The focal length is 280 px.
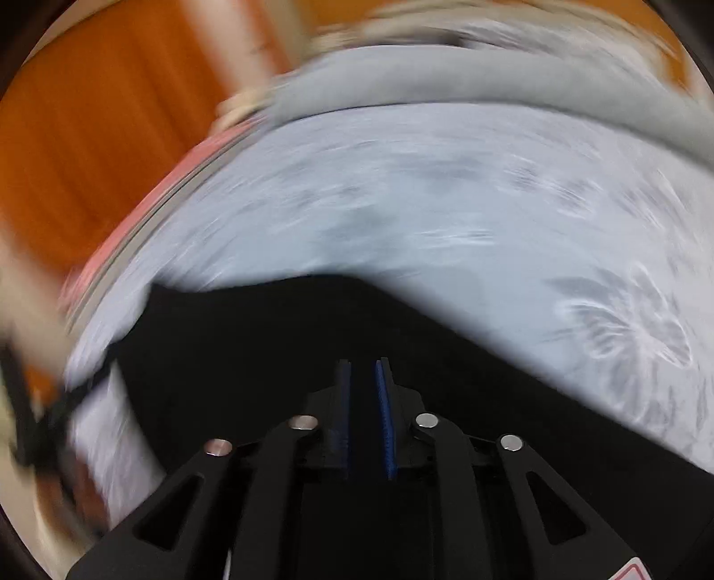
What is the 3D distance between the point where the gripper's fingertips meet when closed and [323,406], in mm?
47

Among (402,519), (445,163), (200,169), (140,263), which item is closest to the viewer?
(402,519)

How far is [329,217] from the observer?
316 millimetres

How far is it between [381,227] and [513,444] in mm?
243

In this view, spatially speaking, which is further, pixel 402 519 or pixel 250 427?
pixel 250 427

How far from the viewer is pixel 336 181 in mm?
377

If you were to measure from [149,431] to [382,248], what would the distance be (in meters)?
0.298

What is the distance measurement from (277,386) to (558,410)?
0.188 meters

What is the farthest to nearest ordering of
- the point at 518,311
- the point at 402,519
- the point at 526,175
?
the point at 526,175 → the point at 518,311 → the point at 402,519

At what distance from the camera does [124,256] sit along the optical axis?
1.094 m

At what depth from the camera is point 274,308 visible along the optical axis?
24.0 centimetres

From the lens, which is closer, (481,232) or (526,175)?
(481,232)

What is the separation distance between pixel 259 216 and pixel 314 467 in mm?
391

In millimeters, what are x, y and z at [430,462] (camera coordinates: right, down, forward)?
(19, 43, 64)

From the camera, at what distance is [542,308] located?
16.5 centimetres

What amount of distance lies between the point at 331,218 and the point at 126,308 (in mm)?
427

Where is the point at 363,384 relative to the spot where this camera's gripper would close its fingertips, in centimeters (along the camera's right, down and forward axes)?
(0.2, 1.8, 4.4)

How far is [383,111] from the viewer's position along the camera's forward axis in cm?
58.8

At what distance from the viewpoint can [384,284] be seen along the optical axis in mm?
225

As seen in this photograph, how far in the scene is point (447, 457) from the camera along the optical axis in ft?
0.195

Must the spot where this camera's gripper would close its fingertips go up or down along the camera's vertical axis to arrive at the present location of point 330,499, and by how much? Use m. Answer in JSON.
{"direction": "down", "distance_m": 0.074}

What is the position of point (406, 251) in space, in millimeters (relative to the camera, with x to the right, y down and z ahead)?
(42, -44, 241)

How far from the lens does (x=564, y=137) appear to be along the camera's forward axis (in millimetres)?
304

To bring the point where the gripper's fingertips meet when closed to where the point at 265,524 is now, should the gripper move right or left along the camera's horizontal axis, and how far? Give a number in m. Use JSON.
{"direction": "left", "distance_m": 0.020}

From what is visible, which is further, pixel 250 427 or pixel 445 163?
pixel 445 163

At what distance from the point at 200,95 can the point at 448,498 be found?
2.566 metres

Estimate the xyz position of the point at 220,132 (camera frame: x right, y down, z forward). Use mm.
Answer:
(-1077, -1316, 1677)
